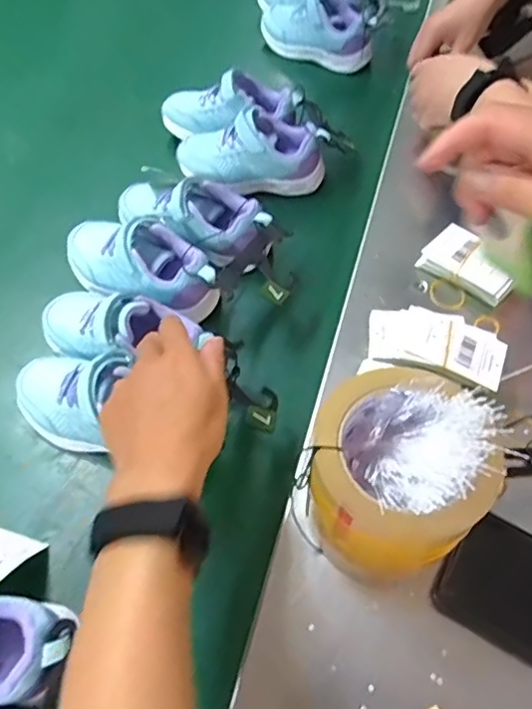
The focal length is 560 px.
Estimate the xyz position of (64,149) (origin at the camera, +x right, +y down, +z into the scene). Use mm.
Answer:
(-254, -257, 702)

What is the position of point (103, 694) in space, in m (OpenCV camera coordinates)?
(-0.066, 0.138, 0.227)

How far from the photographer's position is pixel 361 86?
79.3cm

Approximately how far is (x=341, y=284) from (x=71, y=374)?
0.286 meters

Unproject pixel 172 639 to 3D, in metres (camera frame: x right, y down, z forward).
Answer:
(-0.041, 0.126, 0.247)

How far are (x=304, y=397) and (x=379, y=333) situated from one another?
0.293 feet

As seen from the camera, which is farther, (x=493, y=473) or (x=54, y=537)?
(x=54, y=537)

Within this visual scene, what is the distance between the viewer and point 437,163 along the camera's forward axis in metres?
0.283

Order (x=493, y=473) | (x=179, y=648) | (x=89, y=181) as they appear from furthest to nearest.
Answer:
(x=89, y=181) → (x=493, y=473) → (x=179, y=648)

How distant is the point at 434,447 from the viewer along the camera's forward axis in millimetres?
320

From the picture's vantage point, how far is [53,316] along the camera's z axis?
50.4 centimetres

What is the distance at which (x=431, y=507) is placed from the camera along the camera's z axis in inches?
12.05

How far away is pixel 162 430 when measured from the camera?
31.3cm

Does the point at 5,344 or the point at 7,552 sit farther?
the point at 5,344

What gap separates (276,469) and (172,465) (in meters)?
0.186

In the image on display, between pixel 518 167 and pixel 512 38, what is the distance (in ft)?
2.026

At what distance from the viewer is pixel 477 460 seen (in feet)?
1.022

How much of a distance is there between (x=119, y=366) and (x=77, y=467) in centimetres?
10.0

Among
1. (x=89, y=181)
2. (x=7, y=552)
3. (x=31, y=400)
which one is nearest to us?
(x=7, y=552)

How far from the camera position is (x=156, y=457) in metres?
0.299

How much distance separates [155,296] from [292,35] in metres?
0.492

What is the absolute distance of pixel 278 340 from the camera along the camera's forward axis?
0.522 metres

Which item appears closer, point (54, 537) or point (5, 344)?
point (54, 537)
